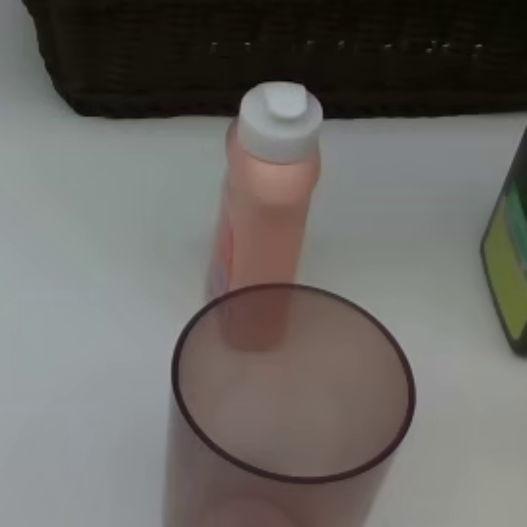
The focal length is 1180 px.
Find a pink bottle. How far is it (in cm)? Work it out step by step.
Position in the image: (275, 133)
Endpoints: (224, 187), (309, 198)
Size in pixels = √((309 − 224)² + (198 − 187)²) = 86 px
Physical size ≈ 3.0 cm
Depth = focal length × physical size / size in pixels = 1180 × 3.0 / 86 = 41.2 cm
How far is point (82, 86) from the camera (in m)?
0.546
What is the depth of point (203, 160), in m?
0.550
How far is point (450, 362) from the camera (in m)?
0.478
